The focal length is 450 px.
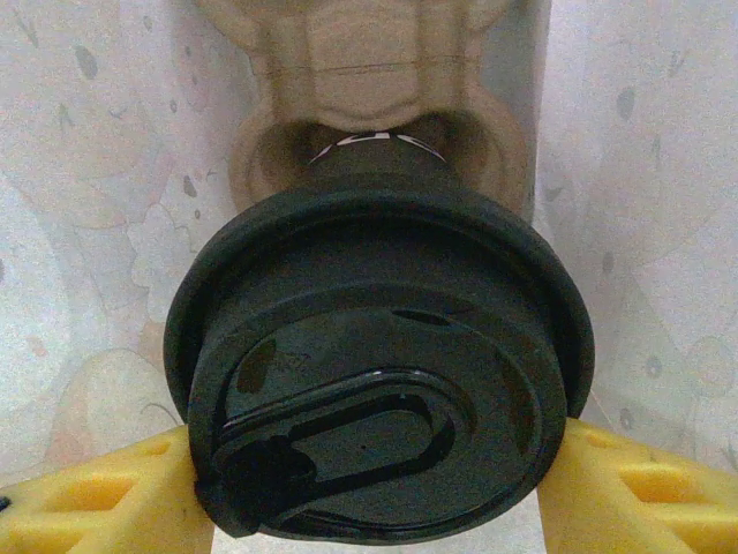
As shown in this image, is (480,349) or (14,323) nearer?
(480,349)

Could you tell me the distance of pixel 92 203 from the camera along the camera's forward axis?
0.414ft

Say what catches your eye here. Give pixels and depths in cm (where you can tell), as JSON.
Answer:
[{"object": "black-lidded cup", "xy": [381, 346], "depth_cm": 7.3}, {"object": "carrier", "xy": [369, 69]}]

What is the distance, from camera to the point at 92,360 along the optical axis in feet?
0.387

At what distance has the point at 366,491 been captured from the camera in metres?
0.086

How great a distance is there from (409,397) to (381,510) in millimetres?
30

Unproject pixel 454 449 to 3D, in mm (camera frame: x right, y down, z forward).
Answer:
(15, 32, 82)

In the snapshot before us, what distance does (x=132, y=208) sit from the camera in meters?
0.141

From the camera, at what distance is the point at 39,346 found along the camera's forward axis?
4.10 inches

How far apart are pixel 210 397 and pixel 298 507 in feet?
0.095

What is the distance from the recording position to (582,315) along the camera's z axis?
84 mm

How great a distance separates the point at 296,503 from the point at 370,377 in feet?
0.109

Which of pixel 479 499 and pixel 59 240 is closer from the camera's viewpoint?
pixel 479 499

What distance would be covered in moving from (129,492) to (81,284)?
73 mm

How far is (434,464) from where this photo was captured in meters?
0.084

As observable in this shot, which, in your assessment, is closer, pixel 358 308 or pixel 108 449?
pixel 358 308

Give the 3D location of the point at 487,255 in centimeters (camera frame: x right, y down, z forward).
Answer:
(2.0, -0.4, 7.9)

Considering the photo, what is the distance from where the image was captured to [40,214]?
109 mm
